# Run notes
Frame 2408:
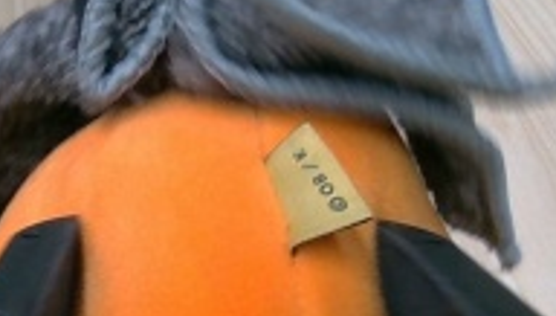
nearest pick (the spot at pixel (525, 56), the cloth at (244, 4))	the cloth at (244, 4)
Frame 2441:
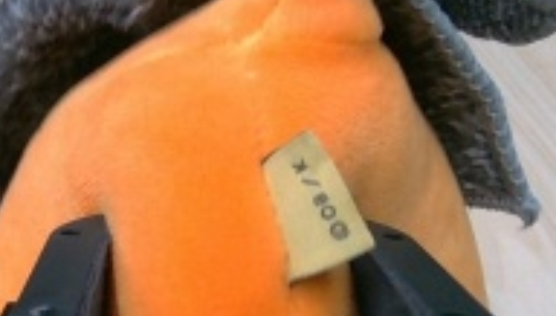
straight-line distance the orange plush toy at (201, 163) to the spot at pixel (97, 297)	0.024 m
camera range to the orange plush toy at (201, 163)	0.089 m
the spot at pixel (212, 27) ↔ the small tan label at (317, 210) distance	0.034 m
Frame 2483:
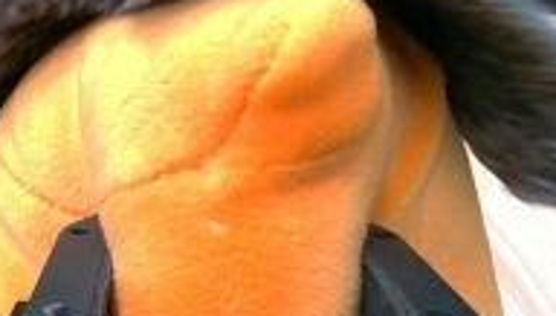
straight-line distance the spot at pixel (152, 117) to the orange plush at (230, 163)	0.012 m
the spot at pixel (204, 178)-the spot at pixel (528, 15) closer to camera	the spot at pixel (204, 178)
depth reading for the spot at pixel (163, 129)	0.081 m
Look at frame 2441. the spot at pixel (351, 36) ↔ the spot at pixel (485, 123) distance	0.056 m
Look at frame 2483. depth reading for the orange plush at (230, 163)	0.081 m
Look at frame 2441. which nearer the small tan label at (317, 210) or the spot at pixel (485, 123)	the small tan label at (317, 210)
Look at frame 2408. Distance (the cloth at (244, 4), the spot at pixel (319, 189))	0.034 m
